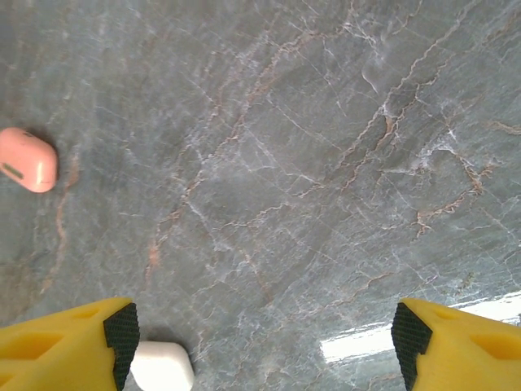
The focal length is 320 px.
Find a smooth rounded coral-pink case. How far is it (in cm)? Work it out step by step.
Pixel: (28, 159)
Edge pixels: (14, 180), (39, 138)
Size in the image = sqrt((39 - 14)^2 + (180 - 138)^2) = 49 px
Real size ≈ 4.2 cm
Distance from the camera = focal length * real size / size in the image = 320 * 4.2 / 49 = 27.4 cm
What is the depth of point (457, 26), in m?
0.136
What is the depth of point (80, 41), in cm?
22.8
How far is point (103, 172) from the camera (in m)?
0.251
